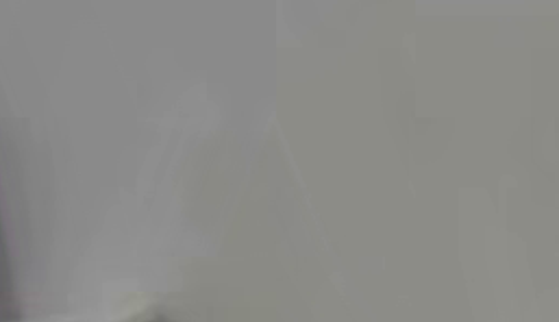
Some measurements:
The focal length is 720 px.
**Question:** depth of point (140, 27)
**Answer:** 75.7 cm

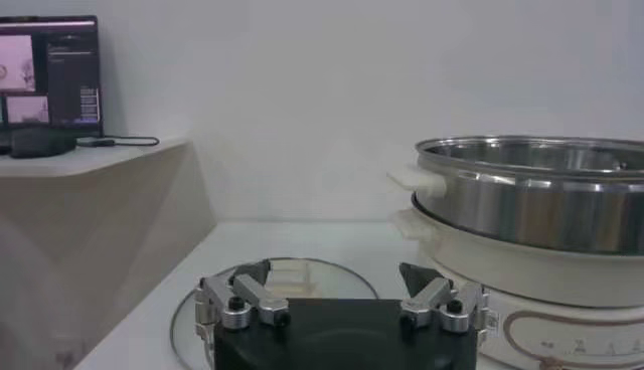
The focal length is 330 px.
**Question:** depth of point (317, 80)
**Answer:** 71.5 cm

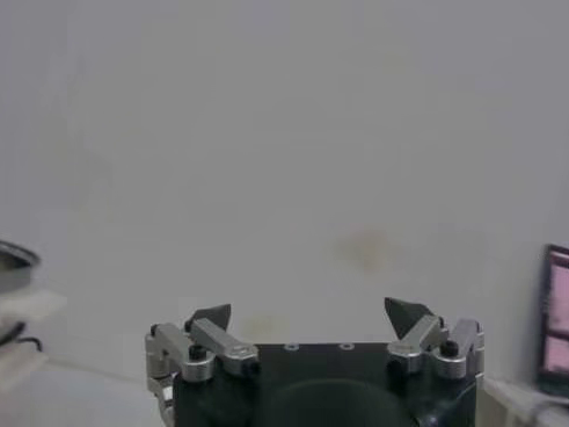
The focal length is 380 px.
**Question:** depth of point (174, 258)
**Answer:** 68.9 cm

